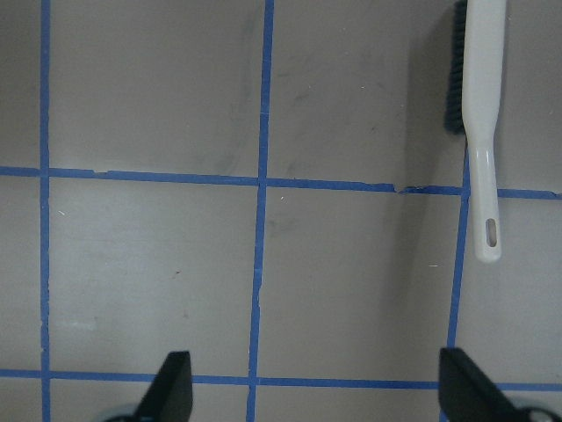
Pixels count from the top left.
<question>I'd like the distance from the camera to the spot at x=204, y=349. Give it in mm. Answer in JSON.</question>
<answer>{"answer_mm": 482}</answer>
<question>Does the spot at x=430, y=299 fall at a range of less than 380 mm from the camera? Answer in JSON.</question>
<answer>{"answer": false}</answer>
<question>What distance separates the spot at x=43, y=141 from the spot at x=430, y=299 (mm)? Answer in JSON.</question>
<answer>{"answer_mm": 481}</answer>
<question>Is the spot at x=23, y=395 less than 720 mm from the camera? Answer in JSON.</question>
<answer>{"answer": true}</answer>
<question>I want to know how far the spot at x=20, y=243 is from the camera. Give it in mm. Answer in JSON.</question>
<answer>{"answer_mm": 461}</answer>
